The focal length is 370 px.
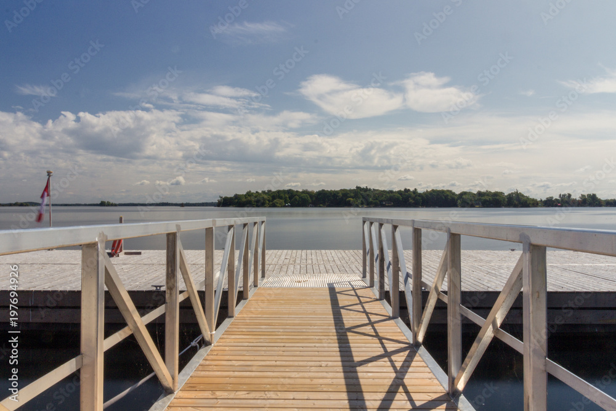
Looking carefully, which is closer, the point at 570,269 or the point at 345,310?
the point at 345,310

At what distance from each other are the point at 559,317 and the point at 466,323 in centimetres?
120

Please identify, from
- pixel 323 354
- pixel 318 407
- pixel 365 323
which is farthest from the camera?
pixel 365 323

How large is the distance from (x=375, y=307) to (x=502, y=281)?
2.54 meters

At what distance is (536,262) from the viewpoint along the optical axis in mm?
1415

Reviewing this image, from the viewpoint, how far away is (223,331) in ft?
11.4

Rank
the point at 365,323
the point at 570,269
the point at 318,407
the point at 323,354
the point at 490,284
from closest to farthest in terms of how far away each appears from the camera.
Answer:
the point at 318,407 < the point at 323,354 < the point at 365,323 < the point at 490,284 < the point at 570,269

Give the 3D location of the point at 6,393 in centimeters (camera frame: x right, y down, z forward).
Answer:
(-373, 232, 462)

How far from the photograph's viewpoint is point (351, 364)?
2746 millimetres

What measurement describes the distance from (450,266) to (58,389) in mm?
4940

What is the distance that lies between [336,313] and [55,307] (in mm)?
4034

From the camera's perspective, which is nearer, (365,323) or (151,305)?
(365,323)

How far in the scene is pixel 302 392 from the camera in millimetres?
2314

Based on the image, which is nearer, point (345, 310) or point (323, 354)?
point (323, 354)

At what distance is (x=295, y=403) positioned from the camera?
7.17 ft

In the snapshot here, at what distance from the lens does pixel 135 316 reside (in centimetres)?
179

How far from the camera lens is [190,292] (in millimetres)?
2672

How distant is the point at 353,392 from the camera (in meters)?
2.31

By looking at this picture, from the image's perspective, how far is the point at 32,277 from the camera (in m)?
6.07

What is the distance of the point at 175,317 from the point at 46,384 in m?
1.16

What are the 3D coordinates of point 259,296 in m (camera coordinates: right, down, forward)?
(-0.64, 1.21, 4.96)

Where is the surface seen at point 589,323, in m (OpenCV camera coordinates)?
(3.85, 1.61, 5.10)

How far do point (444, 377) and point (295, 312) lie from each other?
1.98m
